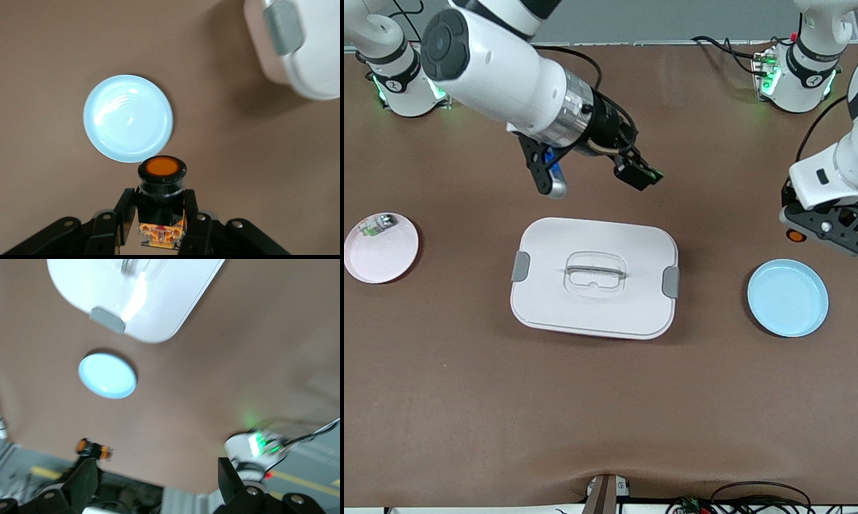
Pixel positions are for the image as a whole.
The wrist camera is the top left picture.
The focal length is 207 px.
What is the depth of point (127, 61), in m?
0.420
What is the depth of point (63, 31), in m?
0.407
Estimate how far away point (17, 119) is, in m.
0.446
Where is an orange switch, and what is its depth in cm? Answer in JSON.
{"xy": [162, 186], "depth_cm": 13.3}
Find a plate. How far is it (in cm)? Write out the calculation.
Location: (128, 118)
Endpoints: (83, 118), (172, 118)
Size in the image = 172 - 83 = 89 px
Physical size ≈ 18.8 cm
Distance from the camera = focal length × physical size / size in the image = 207 × 18.8 / 89 = 43.7 cm
